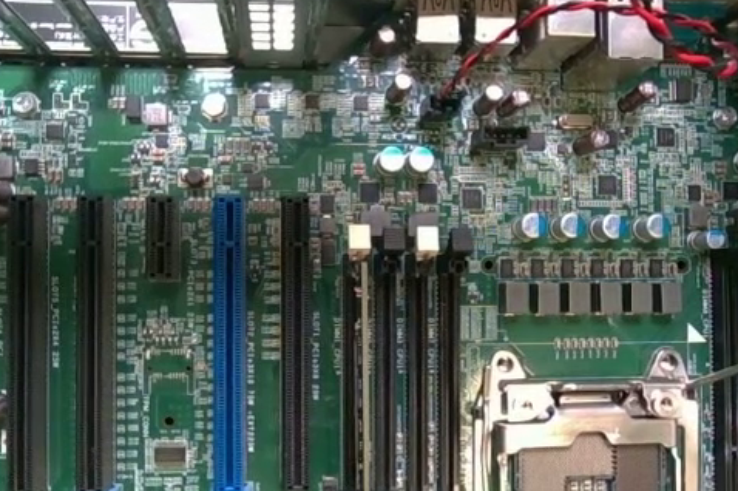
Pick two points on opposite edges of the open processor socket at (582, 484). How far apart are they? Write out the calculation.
True size: about 7.5 cm
Edge pixels: (475, 485), (698, 483)
Size in pixels = sqrt((698 - 475)^2 + (485 - 483)^2) = 223 px
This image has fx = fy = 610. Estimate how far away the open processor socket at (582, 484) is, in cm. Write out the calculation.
Depth = focal length * true size / size in pixels = 610 * 7.5 / 223 = 20.5 cm
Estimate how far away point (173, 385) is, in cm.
19.1
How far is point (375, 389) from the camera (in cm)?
19.3
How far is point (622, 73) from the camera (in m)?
0.186
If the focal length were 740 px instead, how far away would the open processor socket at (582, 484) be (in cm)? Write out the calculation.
Depth = focal length * true size / size in pixels = 740 * 7.5 / 223 = 24.9 cm
